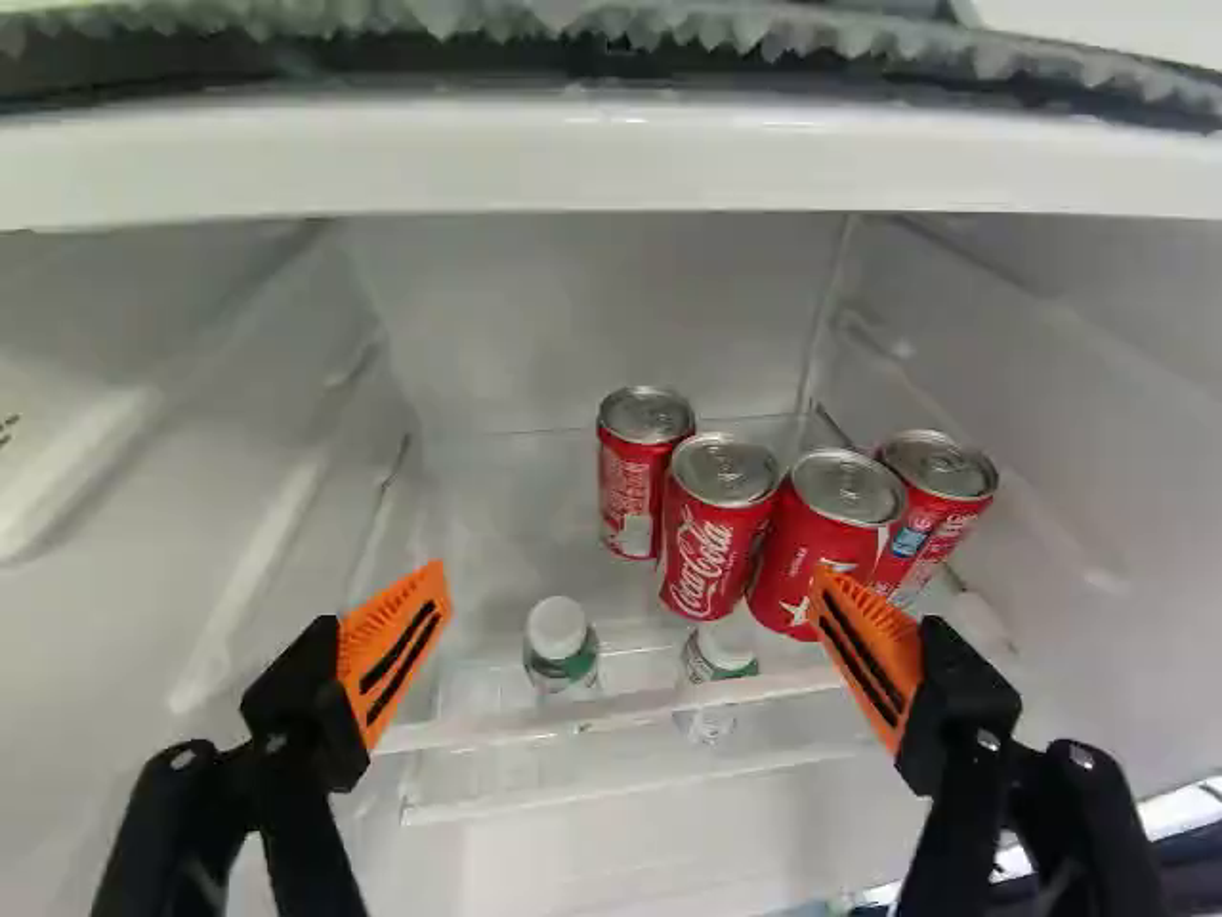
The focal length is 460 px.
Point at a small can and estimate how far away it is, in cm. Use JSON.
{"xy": [646, 421], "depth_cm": 25.4}
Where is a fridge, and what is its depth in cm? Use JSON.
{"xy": [325, 319], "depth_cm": 27.6}
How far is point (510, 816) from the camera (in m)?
0.364
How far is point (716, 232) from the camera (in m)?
0.348
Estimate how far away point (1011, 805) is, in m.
0.102
